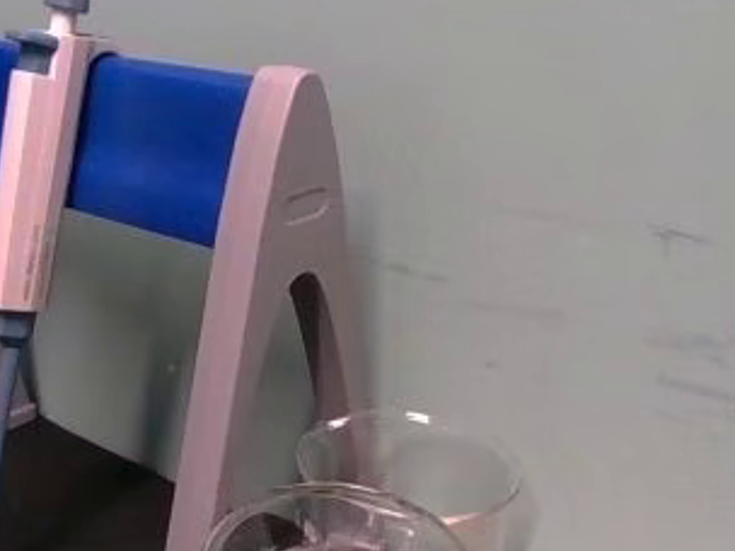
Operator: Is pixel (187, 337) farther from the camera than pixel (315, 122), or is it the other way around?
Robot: pixel (187, 337)
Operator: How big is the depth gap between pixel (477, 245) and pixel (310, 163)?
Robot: 6.2 centimeters
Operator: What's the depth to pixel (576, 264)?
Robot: 40.9 centimeters
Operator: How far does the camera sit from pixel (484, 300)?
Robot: 43.7 centimeters
